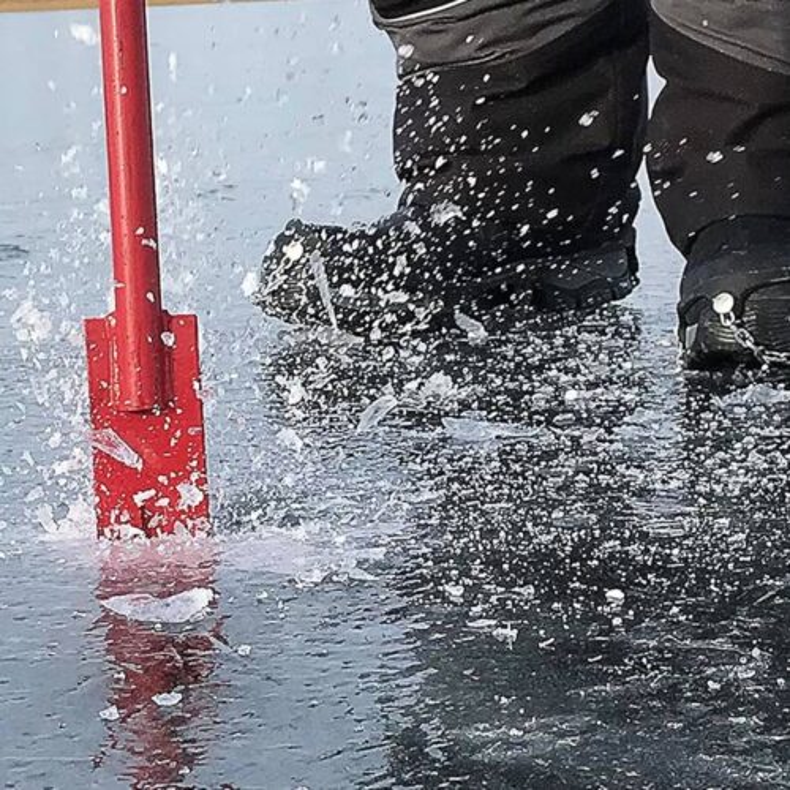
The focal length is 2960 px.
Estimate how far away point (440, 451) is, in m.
2.136
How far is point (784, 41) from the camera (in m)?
2.434
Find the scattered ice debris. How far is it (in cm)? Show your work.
Pixel: (161, 605)
Edges: (105, 607), (210, 602)
Span in the image = sqrt((210 - 105)**2 + (607 - 602)**2) = 105 px
Real span ~ 6.5 cm
Depth = focal length * real span / span in the image = 2960 * 6.5 / 105 = 183.2 cm
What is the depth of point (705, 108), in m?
2.493
